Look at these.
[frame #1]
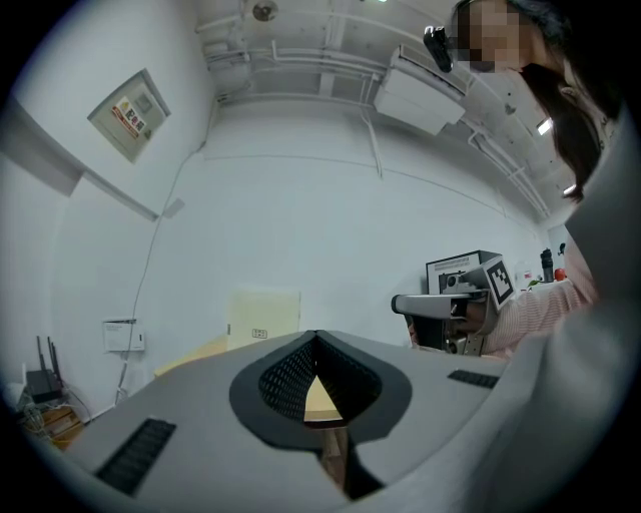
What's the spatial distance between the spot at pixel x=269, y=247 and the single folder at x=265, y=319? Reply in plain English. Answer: I'd say 0.598m.
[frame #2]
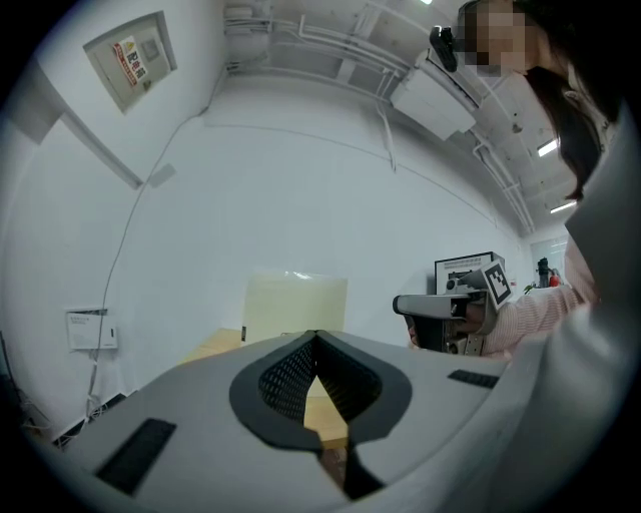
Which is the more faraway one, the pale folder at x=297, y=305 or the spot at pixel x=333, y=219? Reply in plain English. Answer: The spot at pixel x=333, y=219, it's more distant.
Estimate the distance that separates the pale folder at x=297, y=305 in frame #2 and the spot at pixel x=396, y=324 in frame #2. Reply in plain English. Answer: The distance is about 0.869m.
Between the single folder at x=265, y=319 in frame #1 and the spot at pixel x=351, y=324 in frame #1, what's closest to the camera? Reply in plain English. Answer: I'd say the single folder at x=265, y=319 in frame #1.
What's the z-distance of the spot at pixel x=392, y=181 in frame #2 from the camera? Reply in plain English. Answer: Somewhere near 1.121m.
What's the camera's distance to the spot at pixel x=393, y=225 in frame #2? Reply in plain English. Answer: About 1.030m from the camera.
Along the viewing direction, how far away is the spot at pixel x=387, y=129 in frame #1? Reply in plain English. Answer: Looks like 1.453m.
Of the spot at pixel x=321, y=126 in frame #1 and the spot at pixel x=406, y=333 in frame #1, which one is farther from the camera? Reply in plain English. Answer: The spot at pixel x=321, y=126 in frame #1, I'd say.
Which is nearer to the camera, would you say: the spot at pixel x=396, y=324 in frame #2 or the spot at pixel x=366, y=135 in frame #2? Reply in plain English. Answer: The nearer one is the spot at pixel x=396, y=324 in frame #2.
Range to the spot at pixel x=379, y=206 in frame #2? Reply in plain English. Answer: That's 1.027m.
